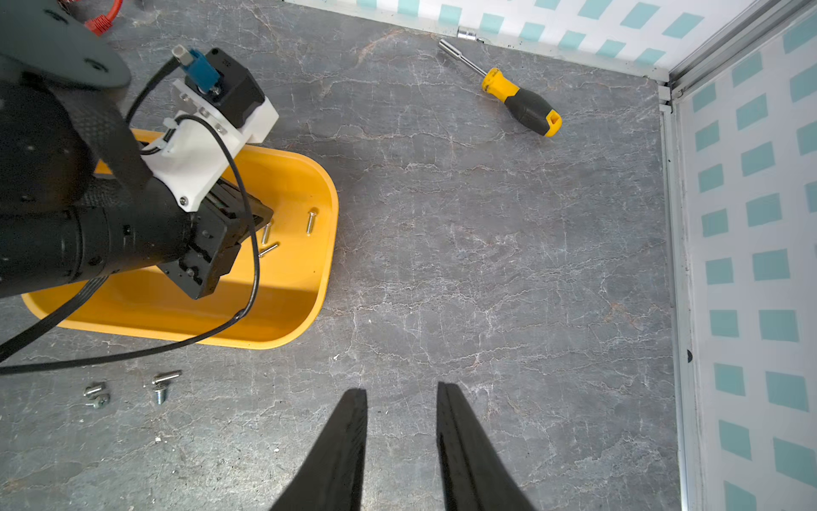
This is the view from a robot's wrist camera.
jaw tip to the yellow-and-black screwdriver distance: 367 mm
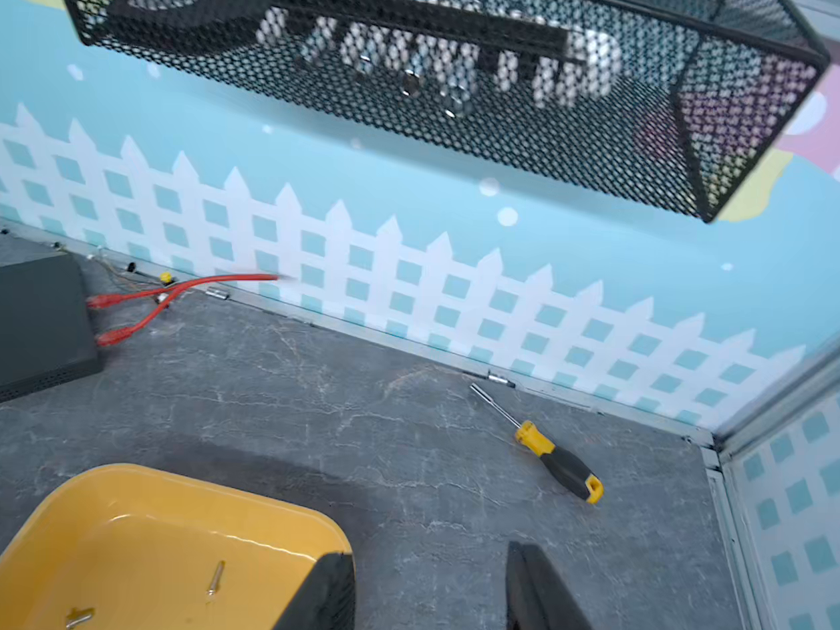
jaw tip to the yellow-and-black screwdriver distance: 448 mm
